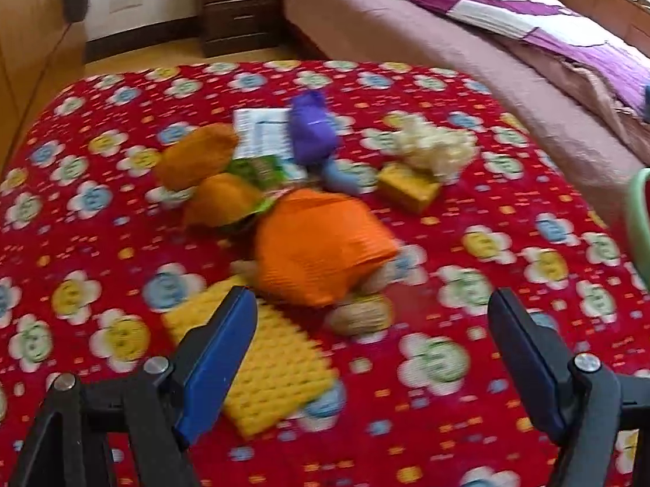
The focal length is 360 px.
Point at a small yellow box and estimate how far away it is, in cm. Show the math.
Location: (410, 187)
Edges: (379, 173), (433, 199)
Size in the image = sqrt((433 - 379)**2 + (199 - 173)**2) = 60 px
Physical size ~ 4.5 cm
Depth = focal length * physical size / size in the image = 360 * 4.5 / 60 = 27.0 cm
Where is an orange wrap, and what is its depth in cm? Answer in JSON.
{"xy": [320, 243], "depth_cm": 19.4}
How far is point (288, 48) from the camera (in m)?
1.668
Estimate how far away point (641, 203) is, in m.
0.290
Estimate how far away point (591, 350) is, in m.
0.200
